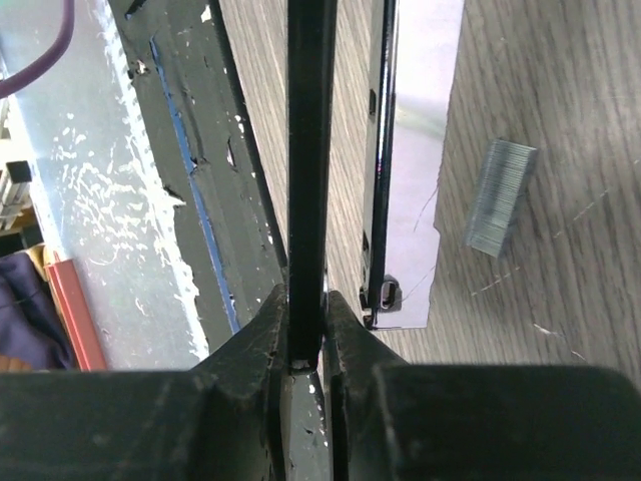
The surface at column 299, row 348 has a depth from the camera of one hundred fifteen millimetres.
Judging by eye, the surface at column 412, row 334 is one hundred sixty-seven millimetres from the camera.
Comparing how far the surface at column 210, row 104 and the surface at column 174, row 216 are from the camera, the nearer is the surface at column 210, row 104.
From the lens, the surface at column 506, row 352 is about one hundred forty millimetres away.
